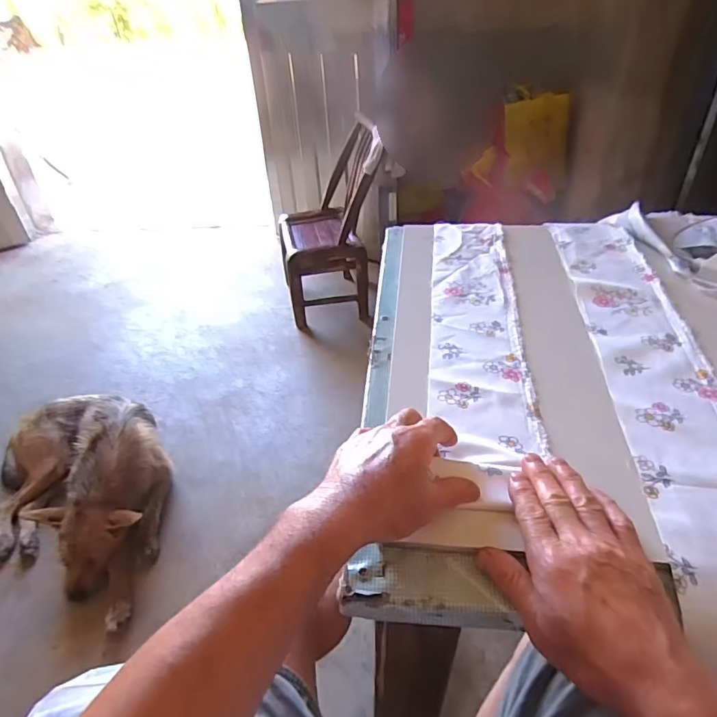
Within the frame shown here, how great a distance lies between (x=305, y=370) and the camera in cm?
154.9

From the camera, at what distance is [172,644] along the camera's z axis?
25.7cm

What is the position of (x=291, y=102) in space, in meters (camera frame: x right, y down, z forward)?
(-0.263, -1.010, 1.894)

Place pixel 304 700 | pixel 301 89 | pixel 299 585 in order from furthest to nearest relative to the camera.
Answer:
pixel 301 89 > pixel 304 700 > pixel 299 585

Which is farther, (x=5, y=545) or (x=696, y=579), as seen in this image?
(x=5, y=545)

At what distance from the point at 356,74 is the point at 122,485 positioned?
5.094 feet

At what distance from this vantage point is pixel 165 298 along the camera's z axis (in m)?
1.926

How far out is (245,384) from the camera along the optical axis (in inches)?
58.54

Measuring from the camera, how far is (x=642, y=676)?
0.259 metres

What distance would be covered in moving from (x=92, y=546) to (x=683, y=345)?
42.75 inches

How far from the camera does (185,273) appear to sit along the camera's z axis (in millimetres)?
2125

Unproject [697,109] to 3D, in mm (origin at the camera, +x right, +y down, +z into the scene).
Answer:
(1118, -820, 1585)

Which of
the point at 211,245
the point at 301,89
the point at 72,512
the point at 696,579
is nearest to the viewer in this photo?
the point at 696,579

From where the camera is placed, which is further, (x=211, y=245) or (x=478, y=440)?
(x=211, y=245)

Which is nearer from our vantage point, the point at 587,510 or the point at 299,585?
the point at 299,585

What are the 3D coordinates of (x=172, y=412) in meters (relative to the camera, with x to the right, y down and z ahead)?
(-0.546, 0.158, 1.412)

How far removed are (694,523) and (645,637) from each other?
0.142m

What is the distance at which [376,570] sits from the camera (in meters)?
0.363

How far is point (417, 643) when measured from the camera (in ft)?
1.444

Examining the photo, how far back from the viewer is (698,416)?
456 mm

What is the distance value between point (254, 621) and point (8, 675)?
38.20 inches

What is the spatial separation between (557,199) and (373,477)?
202.6 centimetres

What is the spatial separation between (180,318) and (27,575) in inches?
40.15
